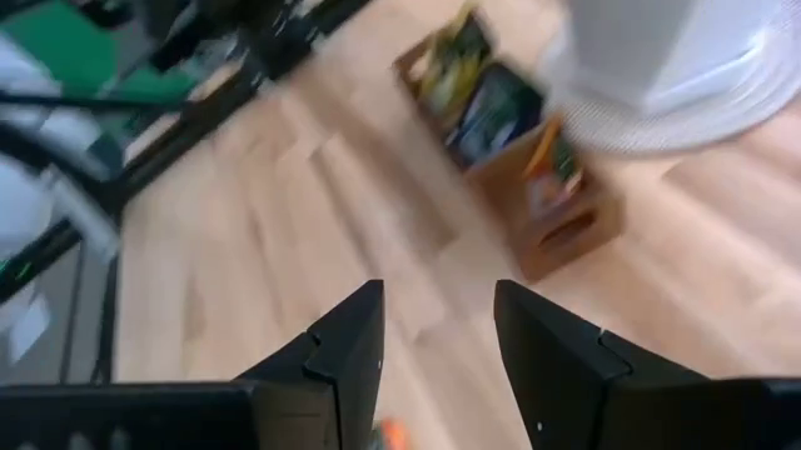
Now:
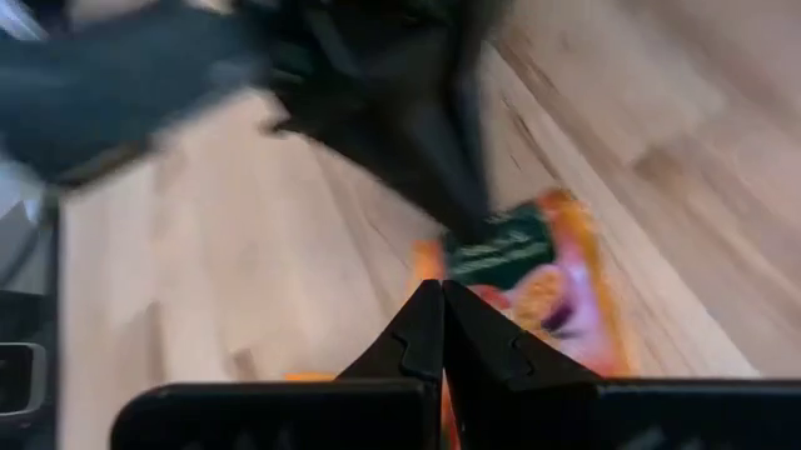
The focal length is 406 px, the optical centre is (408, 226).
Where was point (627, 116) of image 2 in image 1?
[414, 315]
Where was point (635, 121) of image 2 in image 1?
[417, 318]
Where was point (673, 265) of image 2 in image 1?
[424, 384]
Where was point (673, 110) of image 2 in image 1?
[430, 313]
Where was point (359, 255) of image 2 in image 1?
hidden
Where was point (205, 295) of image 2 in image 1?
hidden
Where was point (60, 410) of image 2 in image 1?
out of view
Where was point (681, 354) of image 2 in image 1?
[423, 424]
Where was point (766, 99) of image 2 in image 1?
[459, 311]
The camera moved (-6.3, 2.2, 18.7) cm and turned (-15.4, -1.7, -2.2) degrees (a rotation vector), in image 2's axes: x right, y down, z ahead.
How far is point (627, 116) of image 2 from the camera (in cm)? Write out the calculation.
Match in image 1: (414, 315)
Lens distortion: small
Corrected for the turn = (414, 315) rotated by (15.4, 1.7, 2.2) degrees = (425, 205)
Parallax in x = 425 − 627 = -202 px
Pixels from centre = 425 − 408 = 17 px
Depth = (focal length × move right − pixels from centre × move ahead) / parallax = (406 × (-6.3) − 17 × 18.7) / (-202) = (-2557.8 − 317.9) / (-202) = -2875.7 / (-202) = 14.2 cm
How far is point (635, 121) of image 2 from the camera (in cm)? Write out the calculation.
Match in image 1: (417, 318)
Lens distortion: small
Corrected for the turn = (417, 318) rotated by (15.4, 1.7, 2.2) degrees = (427, 208)
Parallax in x = 427 − 635 = -208 px
Pixels from centre = 427 − 408 = 19 px
Depth = (focal length × move right − pixels from centre × move ahead) / parallax = (406 × (-6.3) − 19 × 18.7) / (-208) = (-2557.8 − 355.3) / (-208) = -2913.1 / (-208) = 14.0 cm
